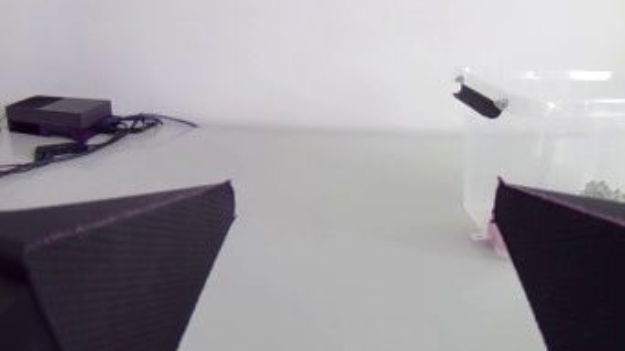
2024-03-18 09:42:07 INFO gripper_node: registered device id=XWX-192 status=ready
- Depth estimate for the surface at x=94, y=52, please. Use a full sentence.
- The camera's distance to the surface at x=94, y=52 comes out to 822 millimeters.
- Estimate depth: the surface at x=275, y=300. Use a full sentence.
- In camera coordinates, the surface at x=275, y=300 has a depth of 364 millimeters.
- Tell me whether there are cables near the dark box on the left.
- Yes, there are.
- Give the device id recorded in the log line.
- XWX-192
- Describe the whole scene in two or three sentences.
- A pale, mostly empty surface stretches back to a white wall, with two dark, pointed gripper fingers reaching in from the left and right edges. On the left at the back is a dark, box-shaped device with cables beside it. On the right is a clear bin with a black piece on its rim and something pinkish and something greenish partly visible around it.
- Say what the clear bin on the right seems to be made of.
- Transparent plastic
